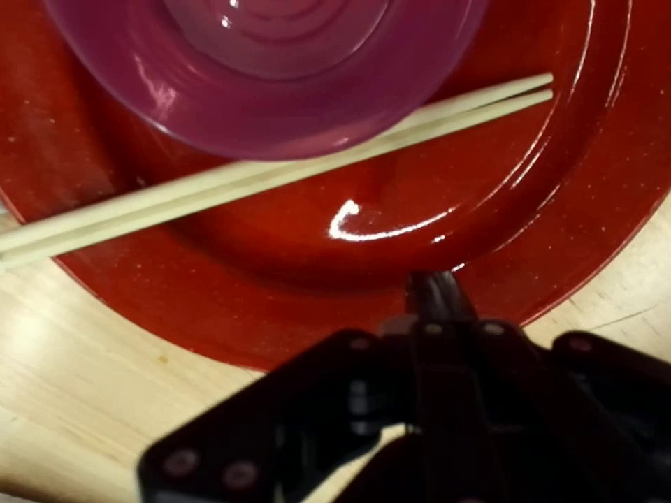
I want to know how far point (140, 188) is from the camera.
About 18.6 cm
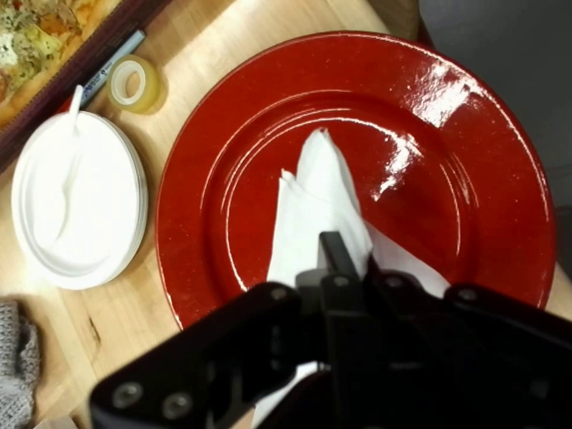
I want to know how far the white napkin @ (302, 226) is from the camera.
About 18.3 cm
